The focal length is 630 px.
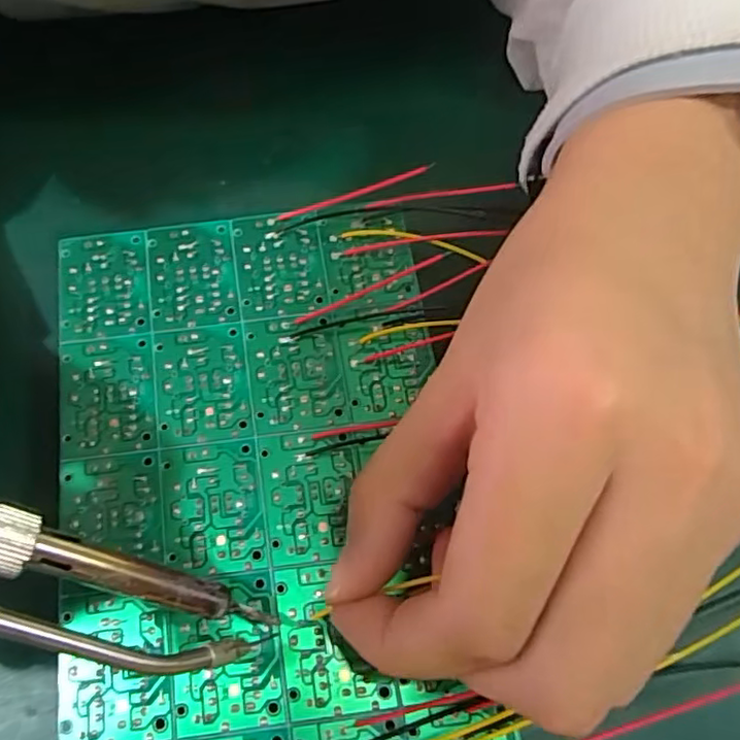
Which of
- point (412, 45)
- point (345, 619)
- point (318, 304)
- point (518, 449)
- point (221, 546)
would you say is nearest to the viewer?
point (518, 449)

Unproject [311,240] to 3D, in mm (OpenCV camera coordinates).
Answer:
(-18, -38, 191)

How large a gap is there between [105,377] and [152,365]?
0.043 ft

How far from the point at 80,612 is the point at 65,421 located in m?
0.051

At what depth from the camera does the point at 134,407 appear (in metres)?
0.162

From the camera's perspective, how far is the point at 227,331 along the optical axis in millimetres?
175

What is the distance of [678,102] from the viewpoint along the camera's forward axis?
0.158 meters

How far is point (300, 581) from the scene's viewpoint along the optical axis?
0.481 ft

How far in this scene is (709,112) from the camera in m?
0.158

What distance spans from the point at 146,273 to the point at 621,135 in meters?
0.126

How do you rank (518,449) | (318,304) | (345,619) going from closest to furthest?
(518,449) < (345,619) < (318,304)

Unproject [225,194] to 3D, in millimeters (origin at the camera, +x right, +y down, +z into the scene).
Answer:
(-49, -58, 213)

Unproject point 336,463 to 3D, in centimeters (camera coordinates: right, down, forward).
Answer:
(-0.9, 2.4, 16.1)

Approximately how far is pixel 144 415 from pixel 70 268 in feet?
0.175

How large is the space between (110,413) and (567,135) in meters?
0.139

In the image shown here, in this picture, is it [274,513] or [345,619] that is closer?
[345,619]

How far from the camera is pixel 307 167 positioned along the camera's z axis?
0.733 ft

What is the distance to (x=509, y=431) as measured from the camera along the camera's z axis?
0.107 metres

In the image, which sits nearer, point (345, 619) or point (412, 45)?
point (345, 619)

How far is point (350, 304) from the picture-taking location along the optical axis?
0.182m

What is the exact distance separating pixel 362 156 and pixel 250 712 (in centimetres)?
17.9

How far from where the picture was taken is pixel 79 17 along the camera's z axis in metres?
0.233

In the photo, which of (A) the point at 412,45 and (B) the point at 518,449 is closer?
(B) the point at 518,449
